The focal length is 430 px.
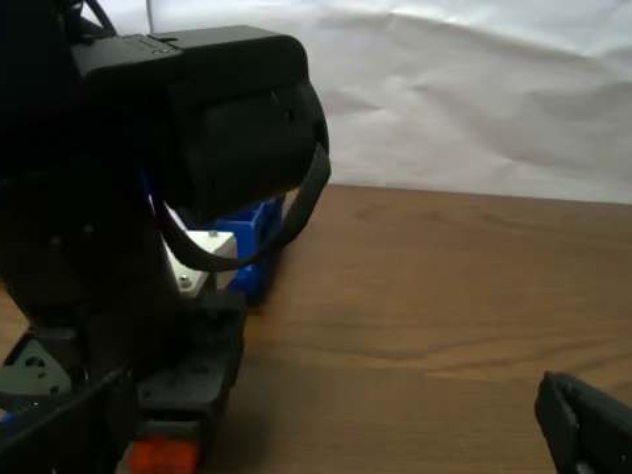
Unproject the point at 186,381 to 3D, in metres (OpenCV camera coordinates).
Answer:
(-0.055, 0.062, 0.187)

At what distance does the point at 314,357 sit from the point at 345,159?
1.091 feet

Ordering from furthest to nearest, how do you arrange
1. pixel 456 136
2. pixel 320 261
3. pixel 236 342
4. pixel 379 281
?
pixel 456 136
pixel 320 261
pixel 379 281
pixel 236 342

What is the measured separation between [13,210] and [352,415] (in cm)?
23.3

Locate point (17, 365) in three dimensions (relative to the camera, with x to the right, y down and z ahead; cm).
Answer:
(-13.3, 5.8, 19.9)

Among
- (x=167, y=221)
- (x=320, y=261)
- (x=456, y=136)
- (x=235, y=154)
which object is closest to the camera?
(x=235, y=154)

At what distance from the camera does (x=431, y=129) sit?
22.07 inches

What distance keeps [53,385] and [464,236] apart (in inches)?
16.97

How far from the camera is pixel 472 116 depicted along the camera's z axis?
1.797 ft

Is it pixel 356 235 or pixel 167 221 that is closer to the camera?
pixel 167 221

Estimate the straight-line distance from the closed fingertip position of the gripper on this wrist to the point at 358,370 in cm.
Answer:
23.4

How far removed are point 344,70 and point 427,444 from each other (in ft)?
1.42

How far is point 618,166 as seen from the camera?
56.3 centimetres

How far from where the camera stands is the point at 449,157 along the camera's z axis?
0.58m

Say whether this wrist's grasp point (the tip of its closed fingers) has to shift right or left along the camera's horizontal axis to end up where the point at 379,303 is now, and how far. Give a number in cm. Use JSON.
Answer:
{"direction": "right", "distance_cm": 5.3}

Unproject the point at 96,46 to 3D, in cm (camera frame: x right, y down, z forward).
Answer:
(-6.5, -5.7, 13.3)

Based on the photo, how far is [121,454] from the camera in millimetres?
91

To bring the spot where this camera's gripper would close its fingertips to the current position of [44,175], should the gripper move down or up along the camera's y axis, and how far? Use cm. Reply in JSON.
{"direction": "up", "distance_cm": 4.9}

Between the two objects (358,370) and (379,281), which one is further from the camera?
(379,281)

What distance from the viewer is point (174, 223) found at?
0.563 ft

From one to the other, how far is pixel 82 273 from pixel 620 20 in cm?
60.1

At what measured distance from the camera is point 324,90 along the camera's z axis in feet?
1.80

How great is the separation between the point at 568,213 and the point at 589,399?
1.862 ft

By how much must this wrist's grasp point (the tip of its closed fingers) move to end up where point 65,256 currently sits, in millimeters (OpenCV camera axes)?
(-85, -25, 41)

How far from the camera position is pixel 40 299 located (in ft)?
0.48

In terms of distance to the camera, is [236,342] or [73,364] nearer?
[73,364]

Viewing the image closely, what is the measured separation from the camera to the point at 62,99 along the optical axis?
117 mm
